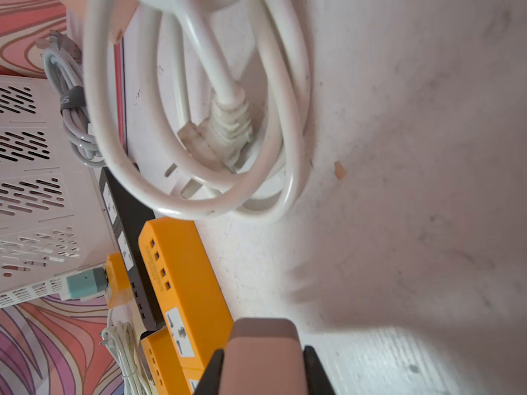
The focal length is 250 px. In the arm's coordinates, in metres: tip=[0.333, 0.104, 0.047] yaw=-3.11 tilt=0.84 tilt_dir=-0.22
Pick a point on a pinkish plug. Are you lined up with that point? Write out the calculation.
Pinkish plug: at (262, 376)
Where the gripper would land if lowered straight down: (320, 319)
Error right in the image ≈ 0.013 m (as if seen from straight overhead; perspective puts the point's pixel left of the landing spot)
Error up in the image ≈ 0.015 m (as if seen from straight overhead; perspective puts the point's pixel below the landing spot)
Image right, in the arm's axes = (cos(yaw), sin(yaw)) = (cos(-3.11), sin(-3.11)) = (-1.000, -0.032)
Image up, in the arm's axes = (-sin(yaw), cos(yaw)) = (0.032, -1.000)
Move = error right × image right + error up × image up = 0.013 × (-1.000, -0.032) + 0.015 × (0.032, -1.000) = (-0.013, -0.015) m
Goal = tip + move = (0.333, 0.104) + (-0.013, -0.015) = (0.320, 0.089) m
Distance to move = √((-0.013)² + (-0.015)²) = 0.01985 m
Lined up (within 0.02 m)? 0.01985 < 0.02, so yes
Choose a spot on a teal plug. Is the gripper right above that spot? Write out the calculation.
Teal plug: at (86, 286)
Where the gripper would land if lowered straight down: (320, 319)
Error right in the image ≈ -0.348 m
Error up in the image ≈ -0.107 m (as if seen from straight overhead; perspective puts the point's pixel above the landing spot)
Image right, in the arm's axes = (cos(yaw), sin(yaw)) = (cos(-3.11), sin(-3.11)) = (-1.000, -0.032)
Image up, in the arm's axes = (-sin(yaw), cos(yaw)) = (0.032, -1.000)
Move = error right × image right + error up × image up = -0.348 × (-1.000, -0.032) + (-0.107) × (0.032, -1.000) = (0.345, 0.118) m
Goal = tip + move = (0.333, 0.104) + (0.345, 0.118) = (0.678, 0.222) m
Distance to move = √(0.345² + 0.118²) = 0.365 m
Lined up (within 0.02 m)? 0.365 ≥ 0.02, so no
